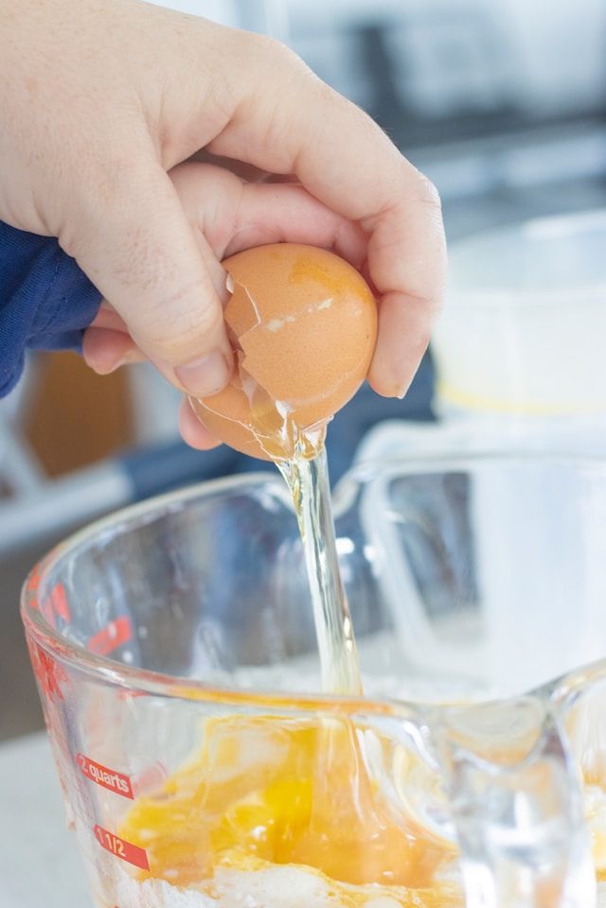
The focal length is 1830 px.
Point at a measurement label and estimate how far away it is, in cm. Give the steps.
Position in the image: (105, 777)
Edges: (76, 759), (133, 795)
Span in pixels = √((133 − 76)² + (795 − 759)²) = 67 px
Real span ≈ 1.7 cm
Distance from the camera = focal length × real span / span in pixels = 1830 × 1.7 / 67 = 46.4 cm
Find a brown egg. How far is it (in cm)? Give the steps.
Position in the image: (291, 349)
Edges: (260, 457), (319, 249)
Span in pixels = √((319 − 260)² + (457 − 249)²) = 216 px
Real span ≈ 5.9 cm
Distance from the camera = focal length × real span / span in pixels = 1830 × 5.9 / 216 = 50.0 cm
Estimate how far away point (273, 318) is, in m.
0.486
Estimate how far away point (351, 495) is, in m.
0.604
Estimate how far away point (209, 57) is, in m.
0.468
